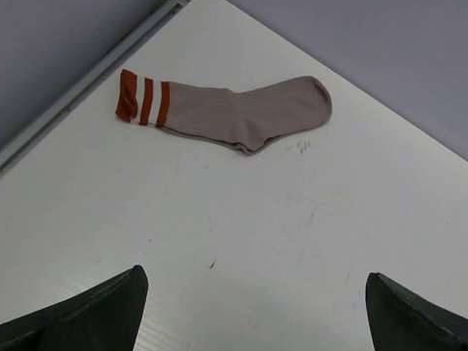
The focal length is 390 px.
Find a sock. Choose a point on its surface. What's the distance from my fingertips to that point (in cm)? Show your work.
Where the fingertips would meet: at (255, 279), depth ≈ 14.9 cm
Sock: at (246, 121), depth ≈ 49.0 cm
Ahead = object depth − fingertip depth = 49.0 − 14.9 = 34.1 cm
Right of the fingertips ≈ -2.4 cm
Down from the fingertips ≈ -16.2 cm
Total distance = √(ahead² + right² + down²) = √(34.1² + (-2.4)² + (-16.2)²) = 37.8 cm
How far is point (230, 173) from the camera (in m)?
0.465
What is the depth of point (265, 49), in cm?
57.0
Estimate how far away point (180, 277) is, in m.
0.394
